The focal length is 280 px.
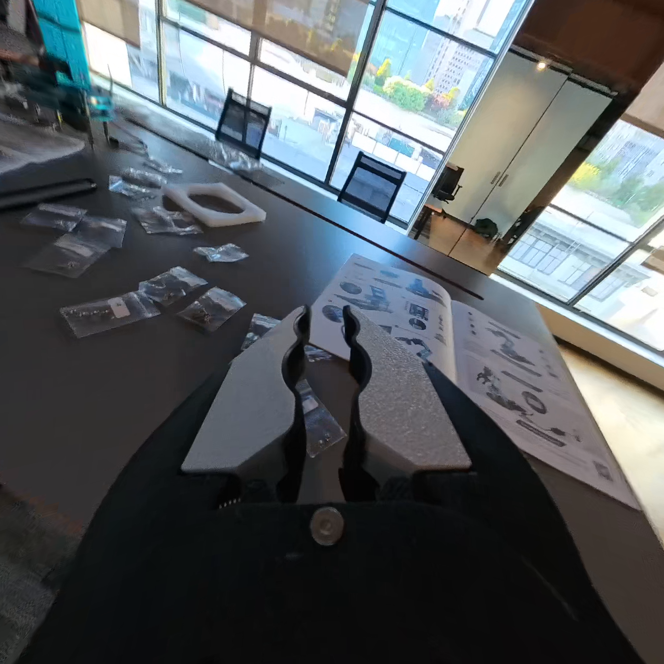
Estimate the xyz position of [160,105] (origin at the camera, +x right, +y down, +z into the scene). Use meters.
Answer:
(-2.265, -2.986, 3.675)

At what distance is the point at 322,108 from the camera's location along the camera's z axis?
3161 mm

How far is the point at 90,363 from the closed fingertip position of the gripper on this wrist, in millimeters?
191

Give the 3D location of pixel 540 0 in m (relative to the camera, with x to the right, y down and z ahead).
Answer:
(1.532, -2.434, 2.046)

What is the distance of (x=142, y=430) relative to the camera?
7.40 inches

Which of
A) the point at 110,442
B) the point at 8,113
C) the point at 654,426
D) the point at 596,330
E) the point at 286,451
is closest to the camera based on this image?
the point at 286,451

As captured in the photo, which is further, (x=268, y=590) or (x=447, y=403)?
(x=447, y=403)

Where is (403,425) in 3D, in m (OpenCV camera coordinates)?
(0.019, 0.025, 0.073)

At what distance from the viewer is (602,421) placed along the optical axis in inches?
95.84

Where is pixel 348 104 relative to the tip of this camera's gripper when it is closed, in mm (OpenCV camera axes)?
(185, -2477, 2894)

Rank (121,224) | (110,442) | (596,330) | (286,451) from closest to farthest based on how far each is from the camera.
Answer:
(286,451) < (110,442) < (121,224) < (596,330)

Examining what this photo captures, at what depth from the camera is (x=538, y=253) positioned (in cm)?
320.4

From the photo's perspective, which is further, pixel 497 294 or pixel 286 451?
pixel 497 294

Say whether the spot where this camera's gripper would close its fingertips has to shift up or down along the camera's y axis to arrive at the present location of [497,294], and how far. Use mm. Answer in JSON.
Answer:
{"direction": "up", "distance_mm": 73}

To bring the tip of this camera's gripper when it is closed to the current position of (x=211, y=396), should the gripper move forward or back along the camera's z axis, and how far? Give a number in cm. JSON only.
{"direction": "back", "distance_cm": 7.1}

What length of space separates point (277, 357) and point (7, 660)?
126.0cm

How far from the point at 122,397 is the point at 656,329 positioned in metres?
4.915

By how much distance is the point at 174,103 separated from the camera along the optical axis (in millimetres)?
3656

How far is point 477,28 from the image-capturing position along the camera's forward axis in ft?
8.067

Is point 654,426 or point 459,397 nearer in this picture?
point 459,397

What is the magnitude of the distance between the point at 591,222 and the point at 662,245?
692 mm

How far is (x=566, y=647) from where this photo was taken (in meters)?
0.038

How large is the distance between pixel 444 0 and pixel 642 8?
1.433 meters

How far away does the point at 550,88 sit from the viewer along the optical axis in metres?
2.081

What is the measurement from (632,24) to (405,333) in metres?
3.389

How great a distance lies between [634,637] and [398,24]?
12.929ft

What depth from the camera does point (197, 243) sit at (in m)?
0.372
